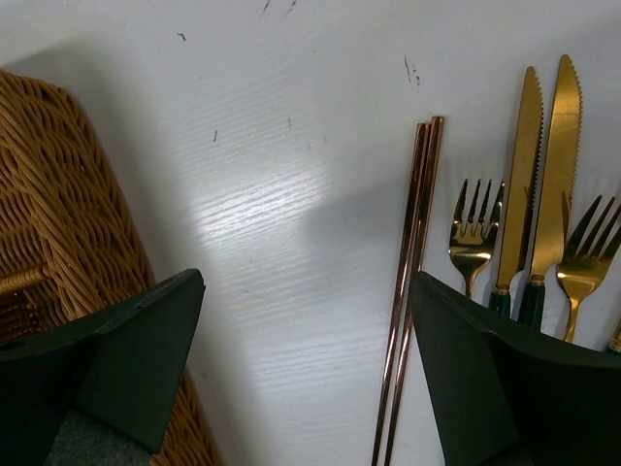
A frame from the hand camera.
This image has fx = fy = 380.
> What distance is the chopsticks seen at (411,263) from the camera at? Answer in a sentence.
In camera coordinates, the chopsticks seen at (411,263) have a depth of 22 cm.
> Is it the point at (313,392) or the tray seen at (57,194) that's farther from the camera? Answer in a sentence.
Between the point at (313,392) and the tray seen at (57,194), the object deeper in the scene is the point at (313,392).
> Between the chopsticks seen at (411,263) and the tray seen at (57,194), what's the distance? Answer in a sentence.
The actual distance between the chopsticks seen at (411,263) and the tray seen at (57,194) is close to 20 cm.
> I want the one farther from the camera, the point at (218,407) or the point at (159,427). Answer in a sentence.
Of the point at (218,407) and the point at (159,427), the one sitting further away is the point at (218,407).
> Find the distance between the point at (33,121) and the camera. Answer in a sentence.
By my estimate, the point at (33,121) is 20 cm from the camera.
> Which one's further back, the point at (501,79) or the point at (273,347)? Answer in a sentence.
Of the pair the point at (501,79) and the point at (273,347), the one farther out is the point at (273,347).
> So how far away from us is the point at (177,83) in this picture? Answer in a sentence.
The scene depth at the point at (177,83) is 23 cm.
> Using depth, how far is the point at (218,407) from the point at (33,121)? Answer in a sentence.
The point at (33,121) lies at a distance from the point at (218,407) of about 21 cm.
